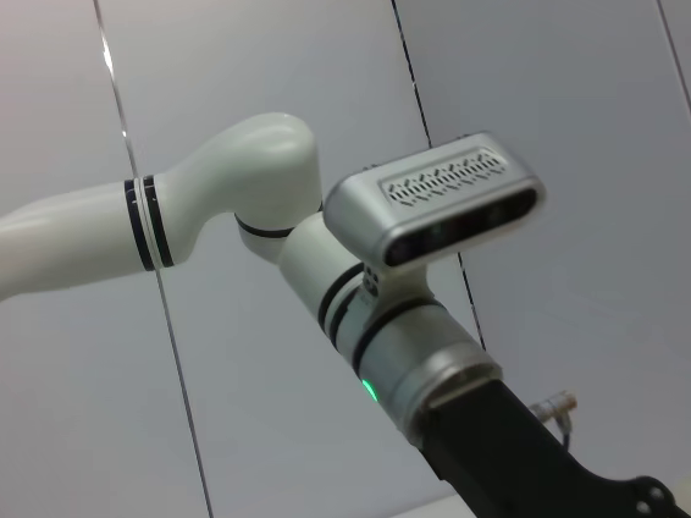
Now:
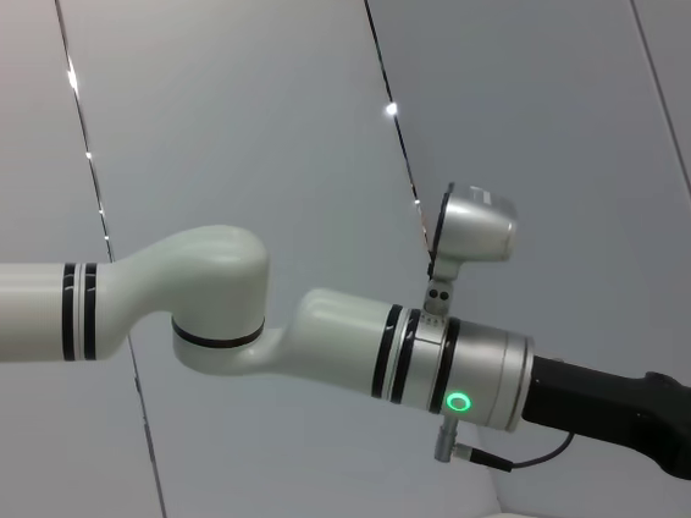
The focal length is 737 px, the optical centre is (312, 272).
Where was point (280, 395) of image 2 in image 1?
[305, 363]
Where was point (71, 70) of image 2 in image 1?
[106, 51]
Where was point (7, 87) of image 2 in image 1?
[46, 65]
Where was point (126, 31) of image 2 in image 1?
[158, 11]
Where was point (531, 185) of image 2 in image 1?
[552, 162]
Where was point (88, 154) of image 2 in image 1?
[124, 132]
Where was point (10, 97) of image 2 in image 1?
[49, 75]
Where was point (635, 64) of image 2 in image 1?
[655, 46]
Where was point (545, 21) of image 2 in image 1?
[568, 4]
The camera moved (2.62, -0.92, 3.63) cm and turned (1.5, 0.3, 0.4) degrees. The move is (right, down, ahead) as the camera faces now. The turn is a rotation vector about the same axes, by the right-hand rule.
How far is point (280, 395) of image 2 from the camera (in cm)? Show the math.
In image 1: (305, 363)
Lens distortion: small
Without the rotation = (305, 363) rotated by (-1.5, -0.3, -0.4) degrees = (302, 383)
Disparity in x = 302 - 280 = 22 px
Pixels from centre = 302 - 312 = -10 px
Depth = (focal length · move right - pixels from centre · move ahead) / disparity = (737 · 2.62 - (-10) · 3.63) / 22 = (1930.94 - (-36.3)) / 22 = 1967.24 / 22 = 89.4 cm
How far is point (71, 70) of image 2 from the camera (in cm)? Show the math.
In image 1: (106, 51)
Lens distortion: small
Without the rotation = (106, 51) rotated by (-1.5, -0.3, -0.4) degrees = (102, 73)
Disparity in x = 102 - 71 = 31 px
Pixels from centre = 102 - 312 = -210 px
Depth = (focal length · move right - pixels from centre · move ahead) / disparity = (737 · 2.62 - (-210) · 3.63) / 31 = (1930.94 - (-762.3)) / 31 = 2693.24 / 31 = 86.9 cm
